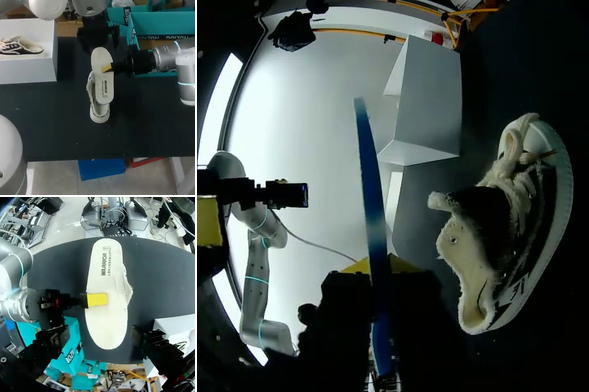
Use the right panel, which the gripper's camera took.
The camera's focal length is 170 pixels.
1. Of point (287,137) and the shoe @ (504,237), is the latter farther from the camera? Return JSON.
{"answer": false}
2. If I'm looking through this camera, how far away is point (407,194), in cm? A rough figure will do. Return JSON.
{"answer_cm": 63}
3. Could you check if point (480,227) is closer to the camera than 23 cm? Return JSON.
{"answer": true}
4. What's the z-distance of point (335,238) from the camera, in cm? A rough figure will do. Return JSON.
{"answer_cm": 157}
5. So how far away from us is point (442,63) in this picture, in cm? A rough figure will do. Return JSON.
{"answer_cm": 29}
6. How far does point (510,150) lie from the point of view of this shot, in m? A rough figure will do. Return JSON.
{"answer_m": 0.12}
